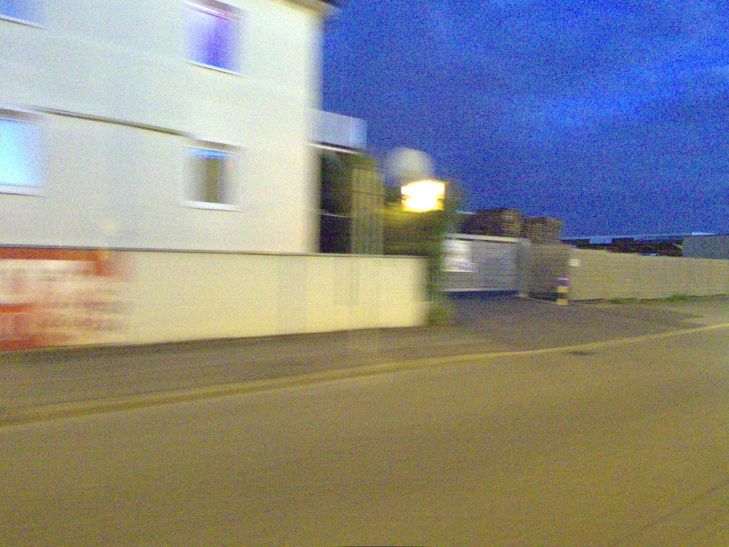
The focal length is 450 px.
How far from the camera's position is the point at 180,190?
9.80m

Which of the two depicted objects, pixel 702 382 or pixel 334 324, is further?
pixel 334 324

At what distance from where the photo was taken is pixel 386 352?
7841mm

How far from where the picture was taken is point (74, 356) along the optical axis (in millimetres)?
6910

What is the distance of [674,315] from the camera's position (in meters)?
14.8

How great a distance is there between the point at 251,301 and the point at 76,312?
2.65 metres

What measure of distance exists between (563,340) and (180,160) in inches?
366

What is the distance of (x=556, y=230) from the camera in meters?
28.3

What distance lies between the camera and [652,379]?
650 centimetres

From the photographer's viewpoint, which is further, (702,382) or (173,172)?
(173,172)

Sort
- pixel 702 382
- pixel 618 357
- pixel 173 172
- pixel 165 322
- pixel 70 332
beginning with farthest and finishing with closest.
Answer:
pixel 173 172
pixel 618 357
pixel 165 322
pixel 70 332
pixel 702 382

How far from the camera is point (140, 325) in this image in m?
7.39

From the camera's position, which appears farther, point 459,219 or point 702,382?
point 459,219

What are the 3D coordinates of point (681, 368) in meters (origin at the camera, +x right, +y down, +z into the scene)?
(5.26, 1.52, 7.22)

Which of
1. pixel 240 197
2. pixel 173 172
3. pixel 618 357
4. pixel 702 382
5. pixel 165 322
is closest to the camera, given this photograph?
pixel 702 382

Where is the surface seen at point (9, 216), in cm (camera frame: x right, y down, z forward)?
(-639, -98, 838)

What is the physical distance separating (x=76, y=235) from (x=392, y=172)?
6.64m

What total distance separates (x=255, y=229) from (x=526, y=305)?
10054 millimetres

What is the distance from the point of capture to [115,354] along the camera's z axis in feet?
23.4

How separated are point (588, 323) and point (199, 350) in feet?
33.8

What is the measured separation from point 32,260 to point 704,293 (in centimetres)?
2839

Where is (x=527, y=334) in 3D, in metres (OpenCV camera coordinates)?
(3.89, 1.40, 10.54)

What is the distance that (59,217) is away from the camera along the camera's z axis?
8.74 metres
